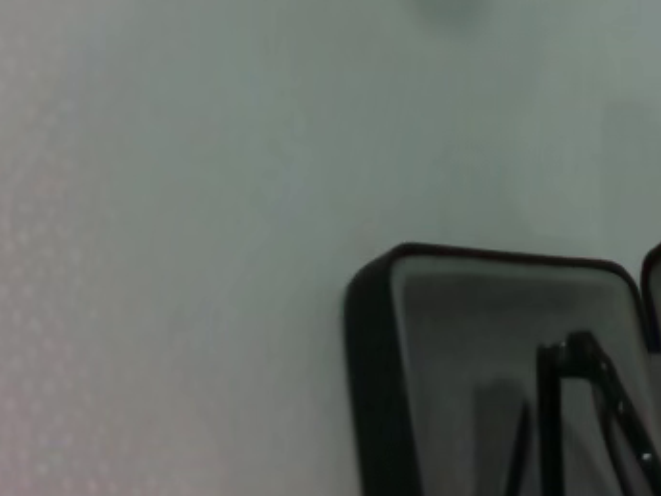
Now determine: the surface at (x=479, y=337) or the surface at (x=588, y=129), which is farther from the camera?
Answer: surface at (x=588, y=129)
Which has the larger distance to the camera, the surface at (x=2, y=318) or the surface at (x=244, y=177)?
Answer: surface at (x=244, y=177)
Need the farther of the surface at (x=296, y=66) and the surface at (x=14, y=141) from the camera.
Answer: surface at (x=296, y=66)
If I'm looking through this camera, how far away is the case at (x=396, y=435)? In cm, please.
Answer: 18.3
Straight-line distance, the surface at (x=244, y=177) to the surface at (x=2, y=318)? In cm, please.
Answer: 4.5
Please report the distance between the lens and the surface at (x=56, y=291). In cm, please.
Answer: 16.8
